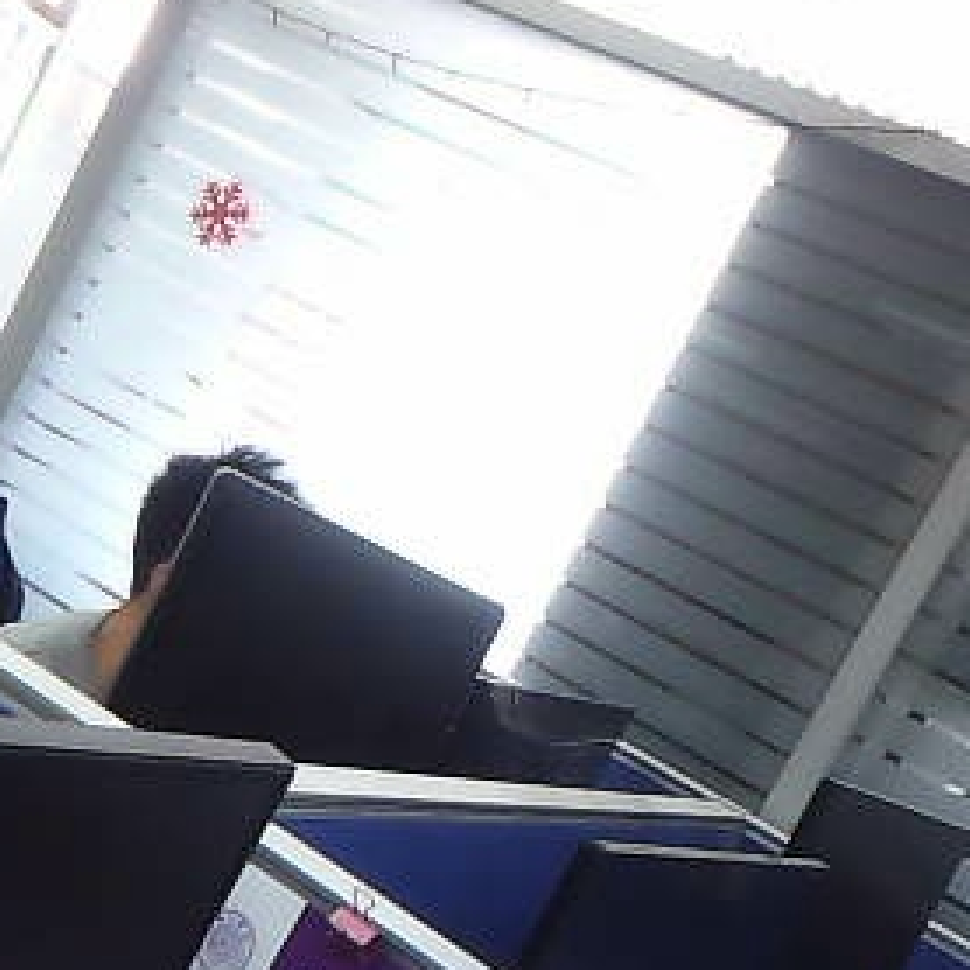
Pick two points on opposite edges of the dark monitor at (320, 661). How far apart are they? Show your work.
Physical size: about 27.5 cm
Opposite edges: (164, 588), (450, 722)
Size in pixels = sqrt((450 - 164)^2 + (722 - 588)^2) = 316 px
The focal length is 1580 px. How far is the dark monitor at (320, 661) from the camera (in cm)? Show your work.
Depth = focal length * physical size / size in pixels = 1580 * 27.5 / 316 = 137.5 cm
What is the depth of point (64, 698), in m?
0.85
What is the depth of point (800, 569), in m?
1.95
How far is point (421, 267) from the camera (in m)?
2.19
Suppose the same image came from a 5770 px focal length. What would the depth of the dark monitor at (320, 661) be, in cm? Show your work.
Depth = focal length * physical size / size in pixels = 5770 * 27.5 / 316 = 502.1 cm
